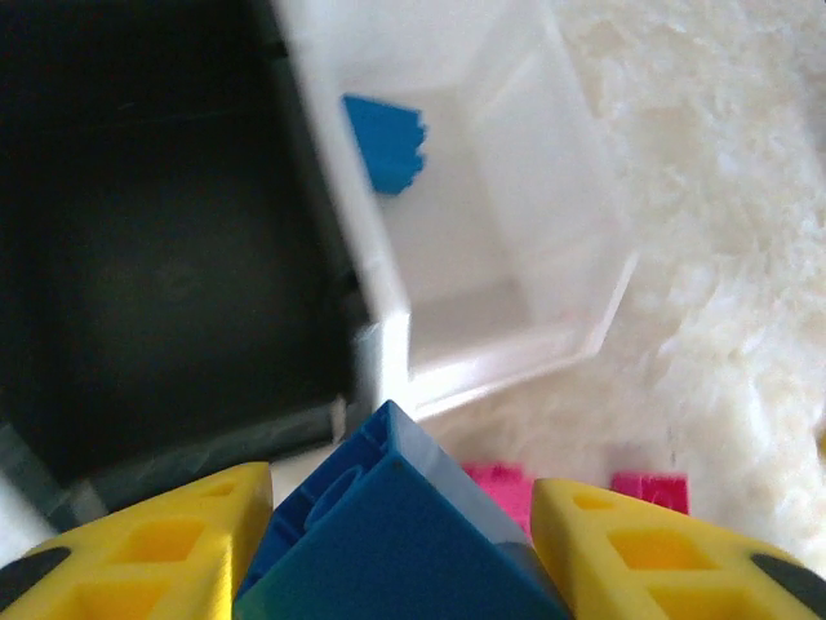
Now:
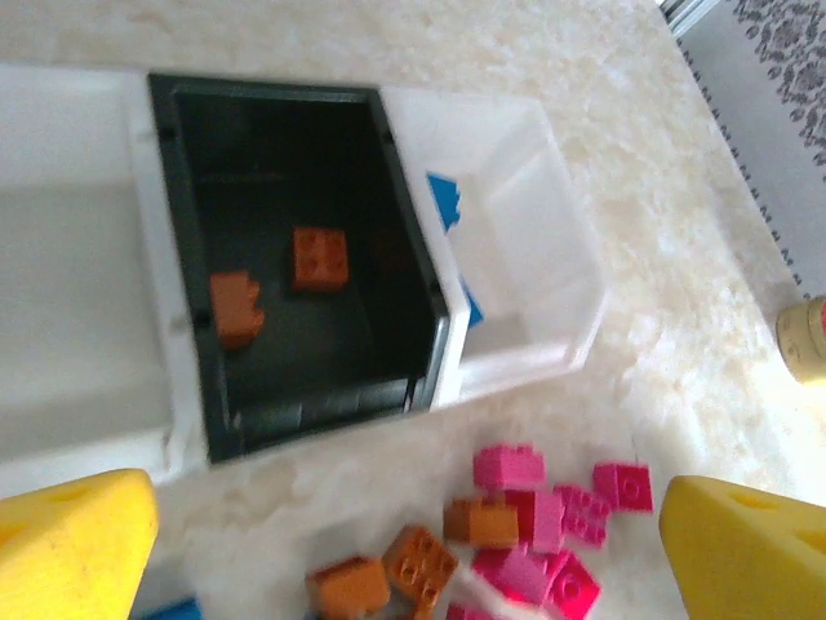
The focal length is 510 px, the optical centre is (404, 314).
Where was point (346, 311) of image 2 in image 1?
[269, 299]
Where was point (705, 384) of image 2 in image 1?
[773, 349]
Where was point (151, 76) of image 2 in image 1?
out of view
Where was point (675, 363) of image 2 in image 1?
[733, 325]
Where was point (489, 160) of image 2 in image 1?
[471, 66]
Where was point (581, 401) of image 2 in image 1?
[600, 388]
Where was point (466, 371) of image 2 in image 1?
[421, 383]
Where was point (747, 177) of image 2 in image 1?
out of view
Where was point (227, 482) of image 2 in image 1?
hidden
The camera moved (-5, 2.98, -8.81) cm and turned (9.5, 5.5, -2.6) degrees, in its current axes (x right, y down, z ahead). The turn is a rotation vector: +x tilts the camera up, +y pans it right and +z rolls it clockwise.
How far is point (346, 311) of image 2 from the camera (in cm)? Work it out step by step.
In image 1: (269, 299)
Lens distortion: small
Corrected for the turn = (269, 299) rotated by (-9.5, -5.5, 2.6) degrees = (213, 377)
Shift in x = 213 − 346 = -133 px
Pixels from centre = 213 − 404 = -191 px
Depth = (focal length × move right − pixels from centre × move ahead) ÷ shift = (510 × (-5) − (-191) × (-8.81)) ÷ (-133) = (-2550 − 1682.71) ÷ (-133) = -4232.71 ÷ (-133) = 31.8 cm
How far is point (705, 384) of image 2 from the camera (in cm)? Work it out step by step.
In image 1: (773, 349)
Lens distortion: small
Corrected for the turn = (773, 349) rotated by (-9.5, -5.5, 2.6) degrees = (708, 446)
Shift in y = 446 − 384 = 62 px
Pixels from centre = 446 − 314 = 132 px
Depth = (focal length × move down − pixels from centre × move ahead) ÷ shift = (510 × 2.98 − 132 × (-8.81)) ÷ 62 = (1519.8 − (-1162.92)) ÷ 62 = 2682.72 ÷ 62 = 43.3 cm
